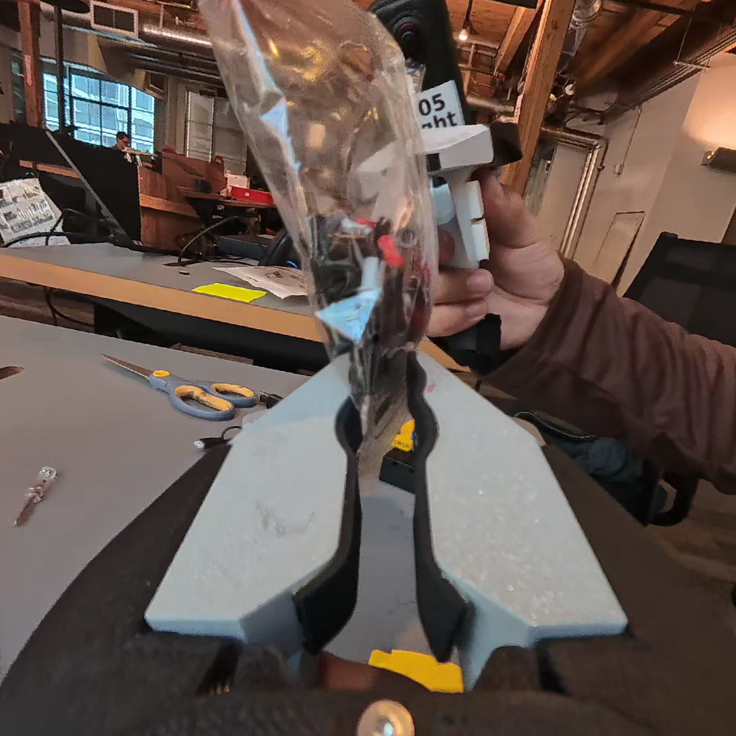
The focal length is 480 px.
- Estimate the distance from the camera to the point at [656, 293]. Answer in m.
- Somewhere near 1.256 m.
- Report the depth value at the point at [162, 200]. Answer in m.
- I'd estimate 0.927 m.
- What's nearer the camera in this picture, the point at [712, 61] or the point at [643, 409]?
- Looks like the point at [643, 409].
